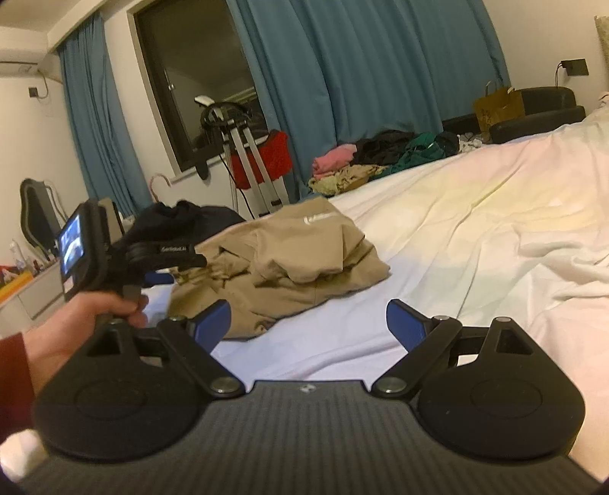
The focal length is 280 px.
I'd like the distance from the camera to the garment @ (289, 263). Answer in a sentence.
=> The estimated depth of the garment @ (289, 263) from the camera is 295 millimeters.
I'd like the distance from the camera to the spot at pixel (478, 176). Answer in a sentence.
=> The estimated depth of the spot at pixel (478, 176) from the camera is 465 millimeters.
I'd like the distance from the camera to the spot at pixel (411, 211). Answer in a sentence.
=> The estimated depth of the spot at pixel (411, 211) from the camera is 431 millimeters.
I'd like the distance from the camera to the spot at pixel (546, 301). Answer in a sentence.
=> The estimated depth of the spot at pixel (546, 301) from the camera is 172 millimeters.
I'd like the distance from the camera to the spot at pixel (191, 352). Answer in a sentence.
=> The estimated depth of the spot at pixel (191, 352) from the camera is 69 millimeters.
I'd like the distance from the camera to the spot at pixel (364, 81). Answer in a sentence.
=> The estimated depth of the spot at pixel (364, 81) from the camera is 1444 millimeters.
